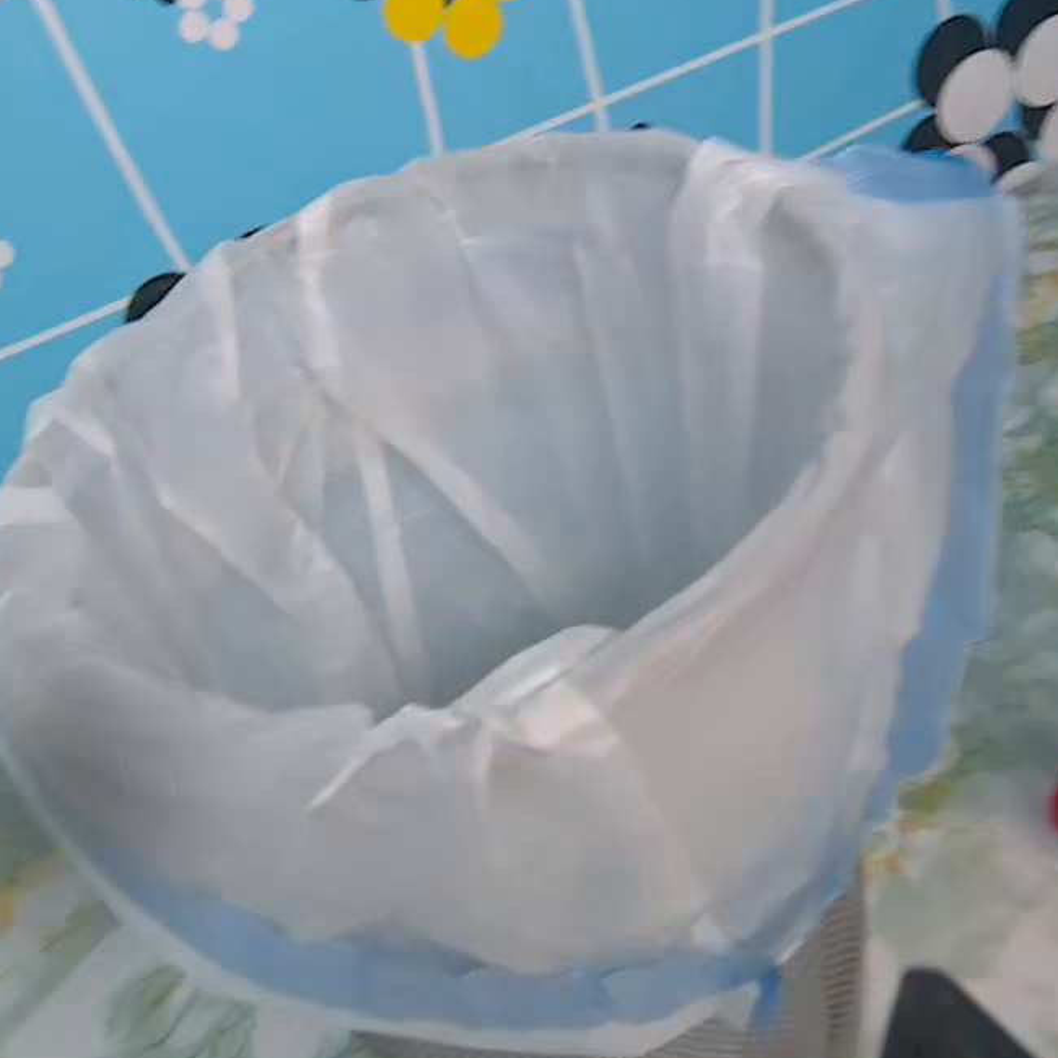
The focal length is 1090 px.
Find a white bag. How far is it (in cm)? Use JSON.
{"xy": [472, 710], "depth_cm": 20.2}
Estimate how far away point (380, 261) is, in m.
0.397
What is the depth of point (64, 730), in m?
0.247
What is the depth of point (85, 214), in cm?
59.2
